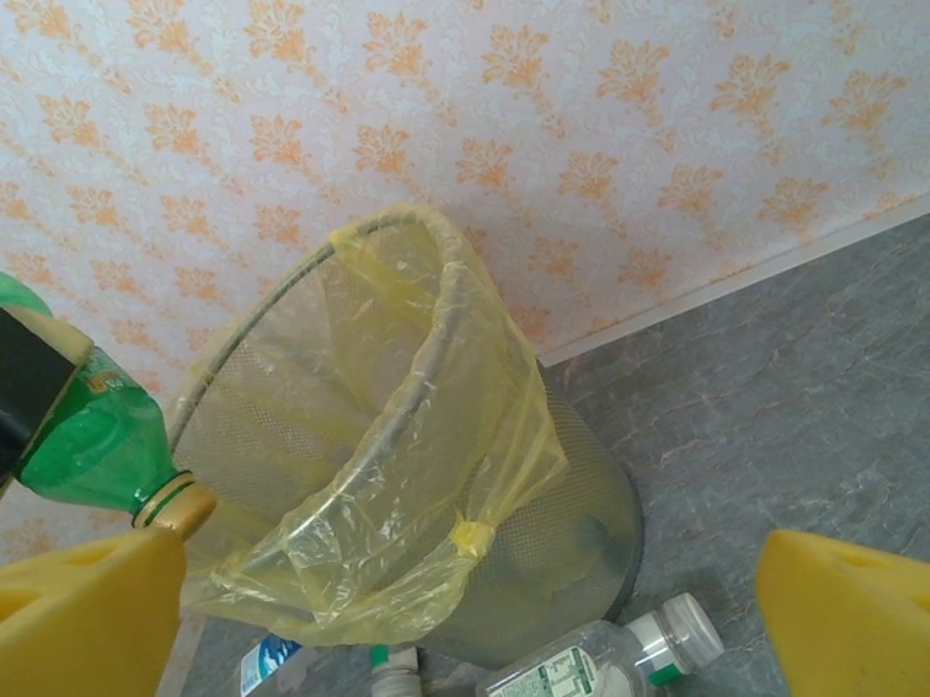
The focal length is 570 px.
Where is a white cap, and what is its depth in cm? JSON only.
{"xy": [699, 645], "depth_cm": 34.5}
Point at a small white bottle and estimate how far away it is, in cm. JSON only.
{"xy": [602, 659], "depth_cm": 36.0}
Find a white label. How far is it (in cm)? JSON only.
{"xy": [563, 675], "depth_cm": 36.2}
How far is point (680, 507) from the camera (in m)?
0.445
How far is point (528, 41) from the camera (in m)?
0.438
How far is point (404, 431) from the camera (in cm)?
24.7
